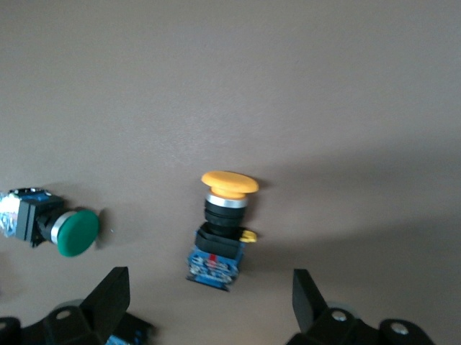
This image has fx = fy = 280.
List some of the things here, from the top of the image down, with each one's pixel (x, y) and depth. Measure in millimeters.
1. green push button switch: [80, 230], 221 mm
2. black and blue switch: [215, 257], 192 mm

